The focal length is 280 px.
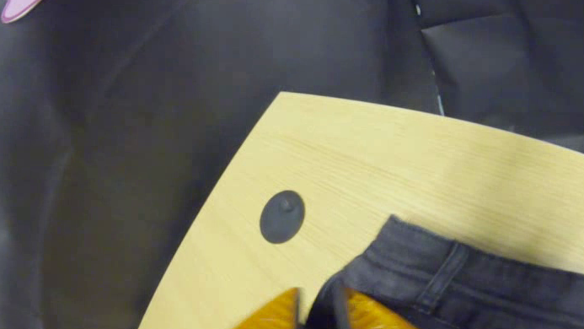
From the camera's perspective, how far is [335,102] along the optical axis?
29.7 cm

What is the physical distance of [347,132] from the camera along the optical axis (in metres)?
0.260

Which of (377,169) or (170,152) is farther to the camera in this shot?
(170,152)

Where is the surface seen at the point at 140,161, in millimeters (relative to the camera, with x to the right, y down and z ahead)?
(-203, -7, 322)

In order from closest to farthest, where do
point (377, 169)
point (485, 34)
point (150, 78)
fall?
point (377, 169) < point (150, 78) < point (485, 34)

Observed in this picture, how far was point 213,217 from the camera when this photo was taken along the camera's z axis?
33.5 centimetres

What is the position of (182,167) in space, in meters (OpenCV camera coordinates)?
(-0.157, 0.003, 0.365)

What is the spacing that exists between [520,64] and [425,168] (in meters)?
0.612

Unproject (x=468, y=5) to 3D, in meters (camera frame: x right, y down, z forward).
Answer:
(0.378, -0.414, 0.406)

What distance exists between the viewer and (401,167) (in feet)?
0.657

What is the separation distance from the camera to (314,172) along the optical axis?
0.854 feet

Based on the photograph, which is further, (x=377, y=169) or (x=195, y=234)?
(x=195, y=234)

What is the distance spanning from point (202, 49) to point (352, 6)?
0.257 metres

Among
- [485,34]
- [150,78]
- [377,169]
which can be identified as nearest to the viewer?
[377,169]

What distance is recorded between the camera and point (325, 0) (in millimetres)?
361

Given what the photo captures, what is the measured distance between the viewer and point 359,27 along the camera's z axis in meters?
0.399

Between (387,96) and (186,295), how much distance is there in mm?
511

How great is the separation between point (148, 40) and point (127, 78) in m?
0.059

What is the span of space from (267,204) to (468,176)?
19.4 cm

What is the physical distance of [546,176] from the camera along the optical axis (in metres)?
0.116

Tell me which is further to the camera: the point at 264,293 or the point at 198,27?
the point at 198,27

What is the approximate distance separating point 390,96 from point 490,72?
1.069ft

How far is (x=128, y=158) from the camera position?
310 millimetres
